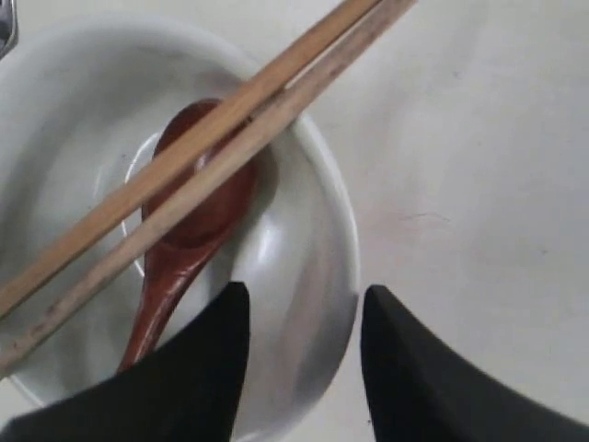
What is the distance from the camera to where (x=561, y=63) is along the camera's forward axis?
13.7 centimetres

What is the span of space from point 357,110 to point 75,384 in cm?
13.3

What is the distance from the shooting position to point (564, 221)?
144mm

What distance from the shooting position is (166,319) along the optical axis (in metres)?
0.15

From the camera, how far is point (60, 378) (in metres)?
0.15

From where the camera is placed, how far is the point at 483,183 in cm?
14.9

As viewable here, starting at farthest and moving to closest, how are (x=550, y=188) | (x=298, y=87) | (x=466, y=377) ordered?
(x=550, y=188) > (x=298, y=87) > (x=466, y=377)

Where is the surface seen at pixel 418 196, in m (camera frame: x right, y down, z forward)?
(0.043, -0.002, 0.155)

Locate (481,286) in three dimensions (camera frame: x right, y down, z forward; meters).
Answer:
(0.064, 0.029, 0.155)

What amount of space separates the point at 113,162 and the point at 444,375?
0.467ft

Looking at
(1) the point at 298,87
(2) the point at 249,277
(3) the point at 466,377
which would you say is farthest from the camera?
(2) the point at 249,277

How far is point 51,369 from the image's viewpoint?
15.3 cm

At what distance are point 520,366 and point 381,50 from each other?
0.12 meters

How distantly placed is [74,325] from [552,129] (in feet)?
0.57

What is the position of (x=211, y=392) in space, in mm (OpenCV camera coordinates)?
(-14, 31, 75)

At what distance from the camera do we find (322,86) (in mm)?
96

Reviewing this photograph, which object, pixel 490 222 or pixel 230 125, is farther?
pixel 490 222

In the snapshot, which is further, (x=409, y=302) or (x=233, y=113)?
(x=409, y=302)

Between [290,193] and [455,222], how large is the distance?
0.188 ft

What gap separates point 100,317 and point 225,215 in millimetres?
66

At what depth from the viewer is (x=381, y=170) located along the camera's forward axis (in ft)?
0.51

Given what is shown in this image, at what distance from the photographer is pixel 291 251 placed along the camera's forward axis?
0.542ft

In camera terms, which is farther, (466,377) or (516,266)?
(516,266)
